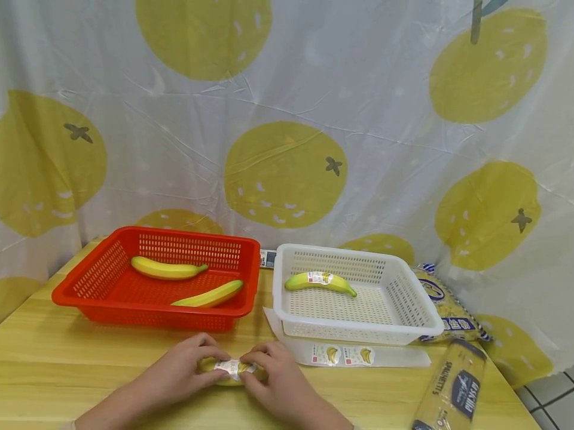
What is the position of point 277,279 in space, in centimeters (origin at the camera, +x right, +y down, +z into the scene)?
(-2.1, 15.8, 61.8)

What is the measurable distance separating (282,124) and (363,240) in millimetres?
438

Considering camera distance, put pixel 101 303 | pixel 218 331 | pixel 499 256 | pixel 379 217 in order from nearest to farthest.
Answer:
pixel 101 303 < pixel 218 331 < pixel 499 256 < pixel 379 217

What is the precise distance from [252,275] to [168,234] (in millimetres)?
269

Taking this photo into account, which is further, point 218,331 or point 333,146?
point 333,146

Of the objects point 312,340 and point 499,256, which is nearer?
point 312,340

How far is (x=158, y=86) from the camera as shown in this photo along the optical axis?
60.5 centimetres

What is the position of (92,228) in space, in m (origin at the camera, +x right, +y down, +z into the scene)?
(-0.533, 0.041, 0.784)

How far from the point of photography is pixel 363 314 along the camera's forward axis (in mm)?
684

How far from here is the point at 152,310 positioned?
21.41 inches

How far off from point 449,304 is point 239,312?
1.752ft

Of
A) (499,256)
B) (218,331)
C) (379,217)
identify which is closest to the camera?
(218,331)

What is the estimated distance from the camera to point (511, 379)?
1.900 feet

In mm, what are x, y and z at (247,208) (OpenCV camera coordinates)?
(-110, -18, 785)

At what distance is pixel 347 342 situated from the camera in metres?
0.597

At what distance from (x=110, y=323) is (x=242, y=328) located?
0.258 metres

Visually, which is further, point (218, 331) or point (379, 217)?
point (379, 217)

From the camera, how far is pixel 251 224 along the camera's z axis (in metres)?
0.813

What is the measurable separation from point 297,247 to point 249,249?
0.127m

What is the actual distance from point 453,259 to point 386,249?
0.186 m

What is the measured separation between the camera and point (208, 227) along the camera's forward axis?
83.2cm

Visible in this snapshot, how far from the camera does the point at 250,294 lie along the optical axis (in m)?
0.572

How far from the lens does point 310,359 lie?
0.544 meters
